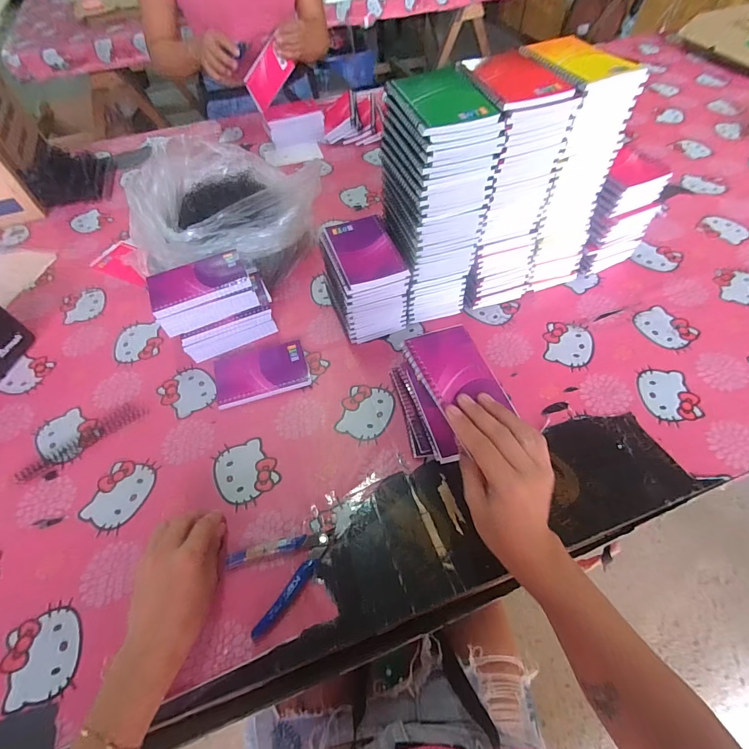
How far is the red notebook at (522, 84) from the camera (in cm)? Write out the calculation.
Opposite edges: (470, 74), (575, 97)
Actual size ≈ 12.3 cm
Size in pixels = sqrt((575 - 470)^2 + (97 - 74)^2) = 107 px
Focal length ≈ 390 px
Depth = focal length * actual size / size in pixels = 390 * 12.3 / 107 = 44.8 cm
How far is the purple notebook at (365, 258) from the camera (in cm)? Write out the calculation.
Opposite edges: (343, 222), (380, 287)
Actual size ≈ 10.3 cm
Size in pixels = sqrt((380 - 343)^2 + (287 - 222)^2) = 75 px
Depth = focal length * actual size / size in pixels = 390 * 10.3 / 75 = 53.6 cm
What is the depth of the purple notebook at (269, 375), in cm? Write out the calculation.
Opposite edges: (215, 384), (305, 358)
Actual size ≈ 13.5 cm
Size in pixels = sqrt((305 - 215)^2 + (384 - 358)^2) = 94 px
Depth = focal length * actual size / size in pixels = 390 * 13.5 / 94 = 56.0 cm
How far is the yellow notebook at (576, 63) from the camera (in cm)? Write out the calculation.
Opposite edges: (521, 48), (646, 77)
Actual size ≈ 15.3 cm
Size in pixels = sqrt((646 - 521)^2 + (77 - 48)^2) = 128 px
Depth = focal length * actual size / size in pixels = 390 * 15.3 / 128 = 46.6 cm
